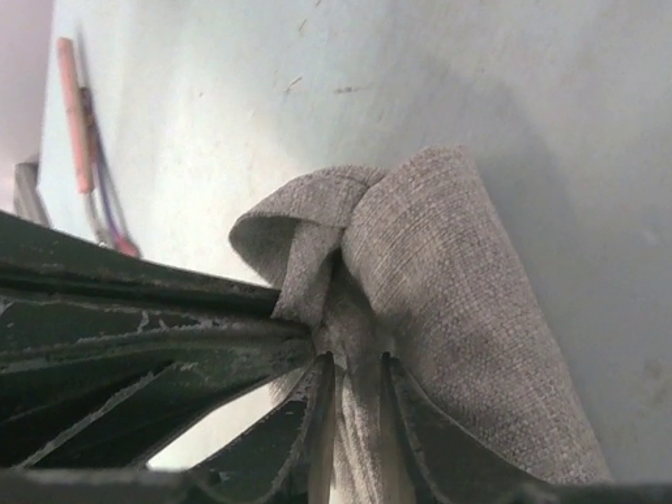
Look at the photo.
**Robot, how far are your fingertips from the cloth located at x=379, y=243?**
3.8 centimetres

